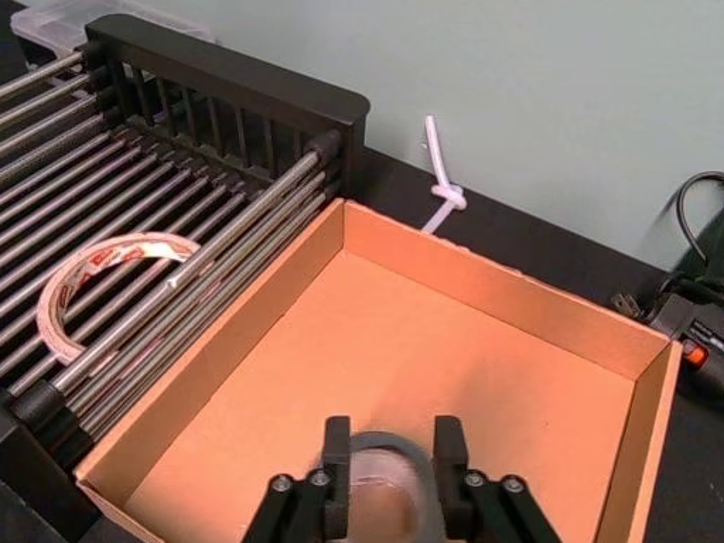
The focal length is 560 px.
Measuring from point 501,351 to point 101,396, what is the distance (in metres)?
0.199

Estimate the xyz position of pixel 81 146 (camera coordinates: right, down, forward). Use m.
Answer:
(-0.202, -0.090, 0.402)

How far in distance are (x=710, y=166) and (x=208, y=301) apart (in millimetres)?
283

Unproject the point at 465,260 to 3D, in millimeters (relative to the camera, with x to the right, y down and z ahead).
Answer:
(57, -6, 307)

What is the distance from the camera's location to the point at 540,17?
30.8 cm

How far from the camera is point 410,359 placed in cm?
30.0

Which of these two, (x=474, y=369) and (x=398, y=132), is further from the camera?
(x=398, y=132)

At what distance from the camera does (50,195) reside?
14.73 inches

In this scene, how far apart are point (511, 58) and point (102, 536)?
0.327 m

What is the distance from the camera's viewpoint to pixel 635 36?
11.28 inches

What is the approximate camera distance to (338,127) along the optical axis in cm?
30.4

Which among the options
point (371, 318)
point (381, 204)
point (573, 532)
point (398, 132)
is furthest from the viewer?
point (398, 132)

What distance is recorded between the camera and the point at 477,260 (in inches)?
11.90

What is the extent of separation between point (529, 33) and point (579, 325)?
0.169 metres

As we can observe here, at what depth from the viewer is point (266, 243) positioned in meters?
0.292

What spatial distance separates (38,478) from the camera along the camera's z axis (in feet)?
0.644

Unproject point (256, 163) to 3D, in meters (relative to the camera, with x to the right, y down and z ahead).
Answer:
(-0.072, -0.074, 0.382)

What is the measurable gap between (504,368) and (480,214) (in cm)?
12.5

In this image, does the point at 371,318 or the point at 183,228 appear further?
the point at 183,228

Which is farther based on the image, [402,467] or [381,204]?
[381,204]

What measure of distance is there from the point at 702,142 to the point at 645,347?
121mm

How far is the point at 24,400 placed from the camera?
0.189m

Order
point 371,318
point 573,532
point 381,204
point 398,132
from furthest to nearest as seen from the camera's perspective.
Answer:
point 398,132
point 381,204
point 371,318
point 573,532
